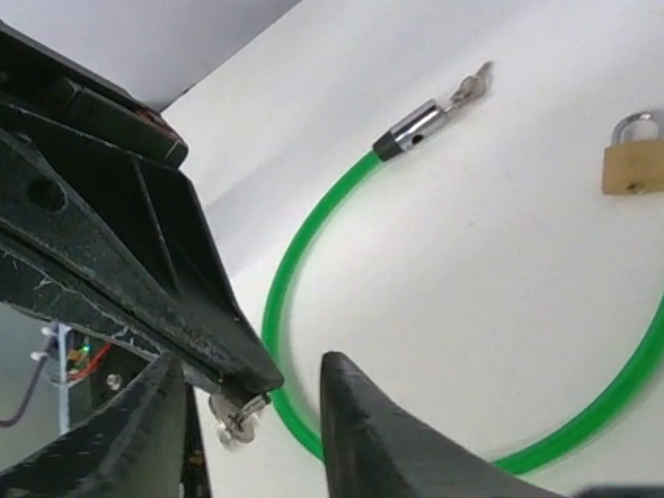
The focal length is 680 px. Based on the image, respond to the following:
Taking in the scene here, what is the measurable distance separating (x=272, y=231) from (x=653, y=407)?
1.058 ft

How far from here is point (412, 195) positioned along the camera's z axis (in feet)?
1.712

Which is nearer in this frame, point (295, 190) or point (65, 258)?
point (65, 258)

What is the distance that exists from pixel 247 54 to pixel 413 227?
0.338 meters

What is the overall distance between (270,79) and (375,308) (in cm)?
31.1

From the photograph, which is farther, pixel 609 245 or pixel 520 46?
pixel 520 46

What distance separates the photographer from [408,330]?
0.467 m

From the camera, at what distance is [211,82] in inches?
29.57

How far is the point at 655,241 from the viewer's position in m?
0.413

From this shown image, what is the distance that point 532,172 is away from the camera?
0.478m

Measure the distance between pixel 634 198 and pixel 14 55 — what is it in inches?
14.53

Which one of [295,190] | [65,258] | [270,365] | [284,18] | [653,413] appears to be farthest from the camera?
[284,18]

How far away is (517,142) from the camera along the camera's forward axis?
0.496m

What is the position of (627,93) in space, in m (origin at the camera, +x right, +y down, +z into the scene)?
(0.191, -0.101, 0.470)

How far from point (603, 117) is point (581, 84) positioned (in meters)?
0.035

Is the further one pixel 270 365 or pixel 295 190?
pixel 295 190

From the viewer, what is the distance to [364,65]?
62.5 cm

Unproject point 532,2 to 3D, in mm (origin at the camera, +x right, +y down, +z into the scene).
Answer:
(154, -191, 555)

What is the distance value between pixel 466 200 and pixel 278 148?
0.209 m

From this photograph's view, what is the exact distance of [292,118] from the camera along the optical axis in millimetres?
644

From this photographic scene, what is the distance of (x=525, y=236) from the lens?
456mm

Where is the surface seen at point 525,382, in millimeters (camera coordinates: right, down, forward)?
(112, 79, 409)

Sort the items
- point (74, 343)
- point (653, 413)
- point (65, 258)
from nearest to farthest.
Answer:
point (65, 258) < point (653, 413) < point (74, 343)
